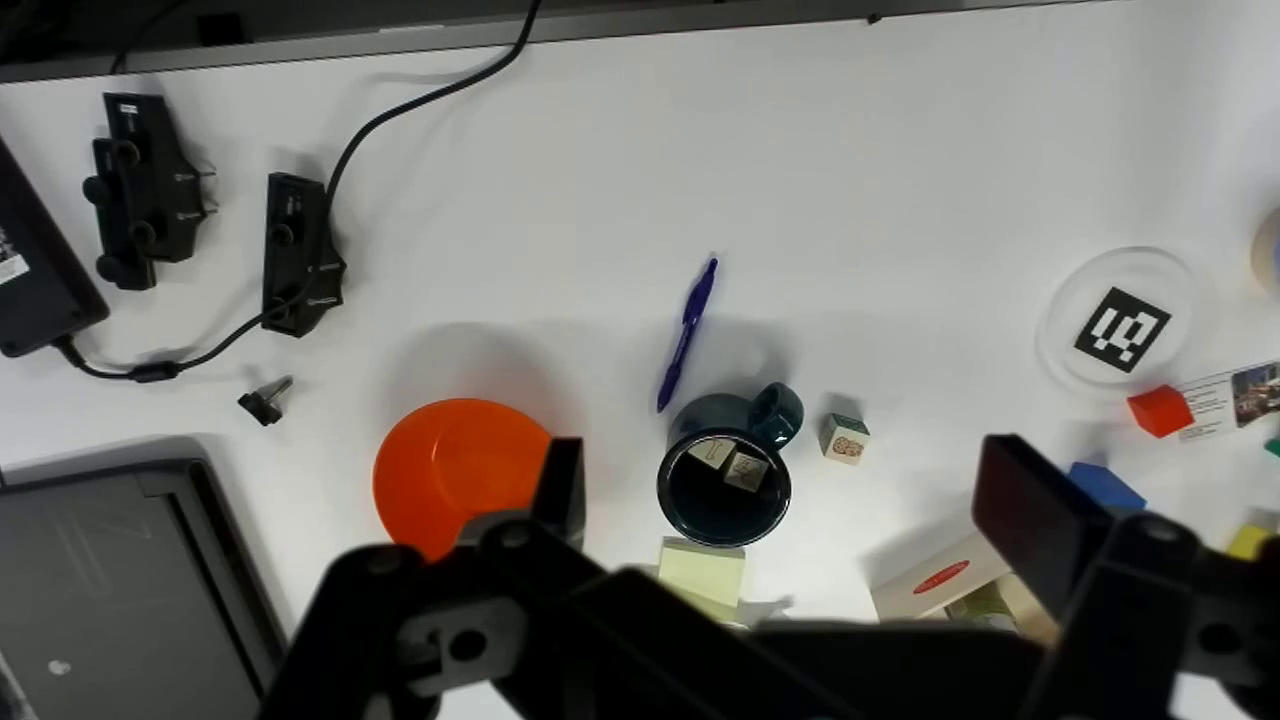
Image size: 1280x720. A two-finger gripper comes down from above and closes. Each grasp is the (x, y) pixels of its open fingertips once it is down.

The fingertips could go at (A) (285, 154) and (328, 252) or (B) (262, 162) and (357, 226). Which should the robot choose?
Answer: B

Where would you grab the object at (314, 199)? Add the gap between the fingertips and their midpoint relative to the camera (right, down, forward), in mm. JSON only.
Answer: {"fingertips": [[262, 210], [352, 217]], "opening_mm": 77, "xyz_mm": [-277, -124, 600]}

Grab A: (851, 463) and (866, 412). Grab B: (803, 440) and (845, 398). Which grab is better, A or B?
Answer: A

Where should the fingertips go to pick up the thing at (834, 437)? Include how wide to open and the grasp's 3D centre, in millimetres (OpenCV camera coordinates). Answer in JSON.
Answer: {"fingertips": [[832, 471], [855, 397]], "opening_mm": 72, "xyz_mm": [171, 60, 632]}

